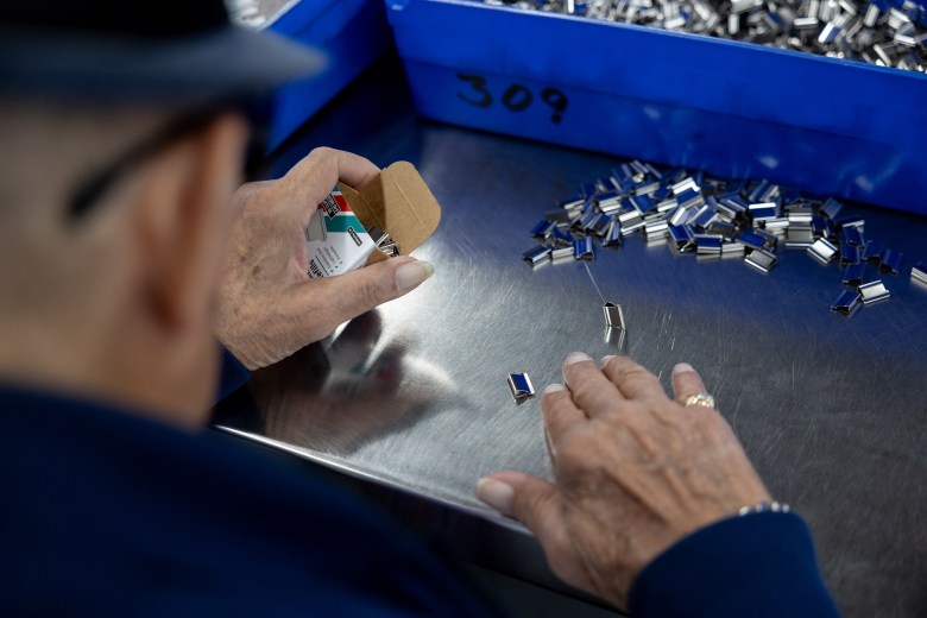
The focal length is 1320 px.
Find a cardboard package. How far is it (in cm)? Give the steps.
Pixel: (396, 207)
Edges: (339, 183), (430, 234)
Size in the image = sqrt((430 - 339)**2 + (234 - 183)**2) = 104 px
Physical size ~ 4.8 cm
Depth = focal length * physical size / size in the image = 1320 * 4.8 / 104 = 60.9 cm
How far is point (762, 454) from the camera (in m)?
0.547
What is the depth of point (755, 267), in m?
0.629
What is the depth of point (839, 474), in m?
0.539
